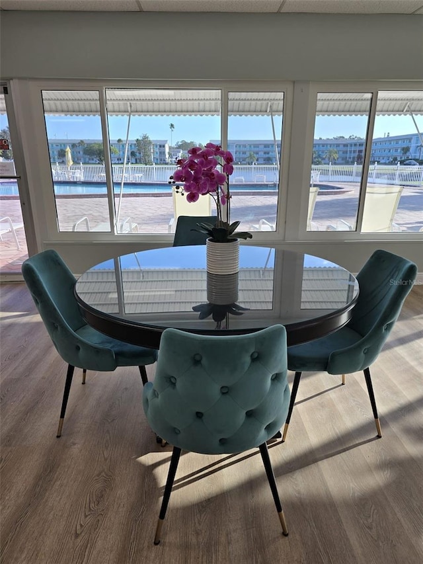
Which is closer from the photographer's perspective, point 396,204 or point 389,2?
point 389,2

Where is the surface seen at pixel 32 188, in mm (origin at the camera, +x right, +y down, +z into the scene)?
(-1914, -1001, 3928)

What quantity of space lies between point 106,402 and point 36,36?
341 centimetres

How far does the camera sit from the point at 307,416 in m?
2.10

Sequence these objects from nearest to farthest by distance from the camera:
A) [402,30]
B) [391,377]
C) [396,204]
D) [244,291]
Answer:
[244,291], [391,377], [402,30], [396,204]

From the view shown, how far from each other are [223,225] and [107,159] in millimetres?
2441

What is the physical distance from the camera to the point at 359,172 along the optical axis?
4043 millimetres

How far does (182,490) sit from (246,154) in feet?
10.8

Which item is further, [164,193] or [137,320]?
[164,193]

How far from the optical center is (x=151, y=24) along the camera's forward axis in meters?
3.41

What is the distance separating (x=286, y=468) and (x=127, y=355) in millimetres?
927

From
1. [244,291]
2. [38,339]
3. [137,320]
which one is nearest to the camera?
[137,320]

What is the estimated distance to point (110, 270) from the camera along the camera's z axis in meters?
2.11

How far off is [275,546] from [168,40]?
12.9 ft

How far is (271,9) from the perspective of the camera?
3.31 metres

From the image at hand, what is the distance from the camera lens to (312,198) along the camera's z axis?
4066 mm

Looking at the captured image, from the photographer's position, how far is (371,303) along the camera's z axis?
1993 mm

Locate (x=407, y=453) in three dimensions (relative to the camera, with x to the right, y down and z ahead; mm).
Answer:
(970, 850, 1822)

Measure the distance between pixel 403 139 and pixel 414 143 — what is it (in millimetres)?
142

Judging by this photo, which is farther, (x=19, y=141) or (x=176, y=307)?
(x=19, y=141)

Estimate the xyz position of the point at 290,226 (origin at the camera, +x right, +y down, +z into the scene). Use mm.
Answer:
(875, -615, 4078)

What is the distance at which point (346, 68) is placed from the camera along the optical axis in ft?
11.8

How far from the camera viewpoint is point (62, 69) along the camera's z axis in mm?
3531
